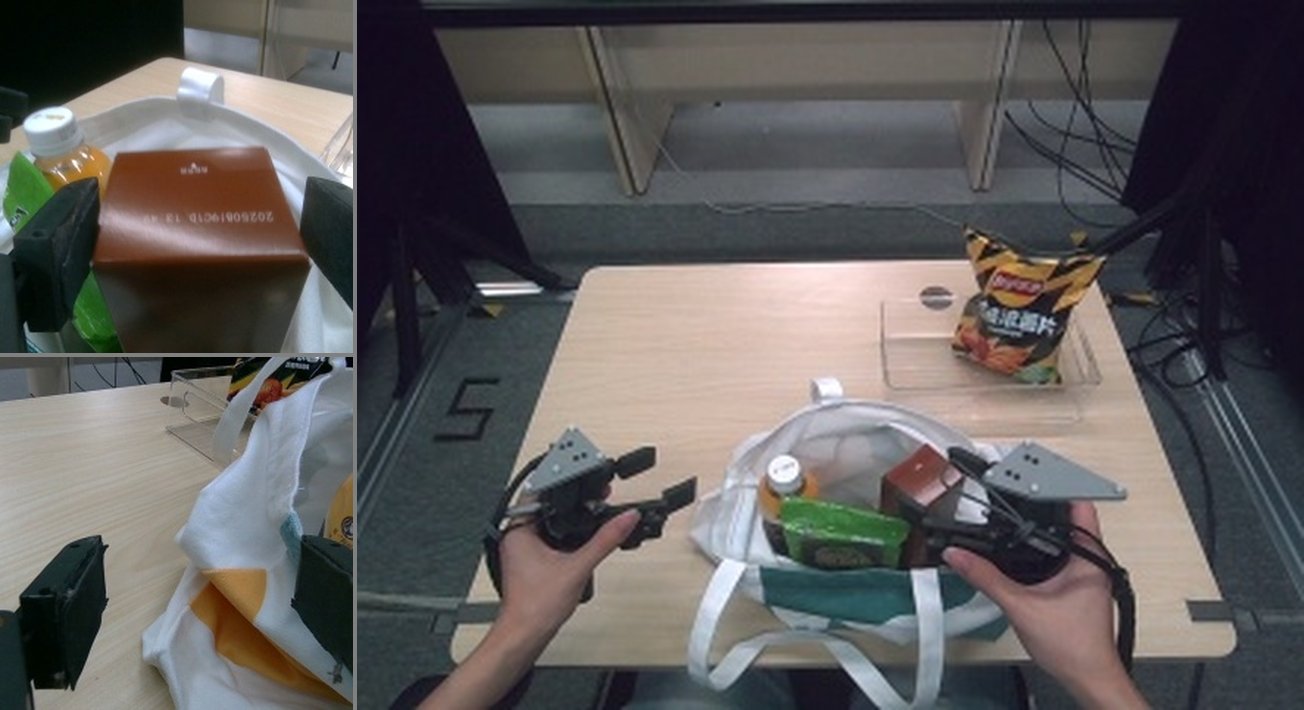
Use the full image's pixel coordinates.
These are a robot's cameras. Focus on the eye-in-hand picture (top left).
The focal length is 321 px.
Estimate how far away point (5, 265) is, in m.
0.06
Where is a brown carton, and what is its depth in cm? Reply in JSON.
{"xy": [191, 199], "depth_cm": 9.3}
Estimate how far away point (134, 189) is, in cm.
8.2
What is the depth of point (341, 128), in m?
0.31
